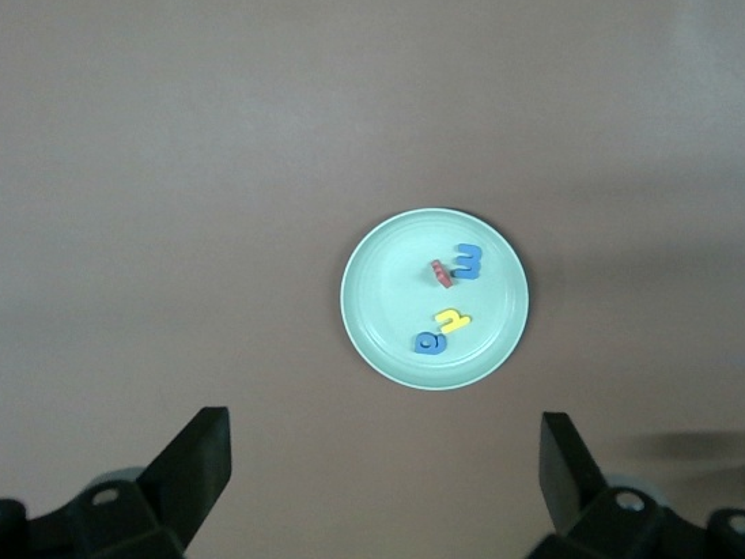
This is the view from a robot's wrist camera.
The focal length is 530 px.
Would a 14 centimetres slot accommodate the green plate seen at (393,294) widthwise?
no

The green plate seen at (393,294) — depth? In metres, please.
0.59 metres

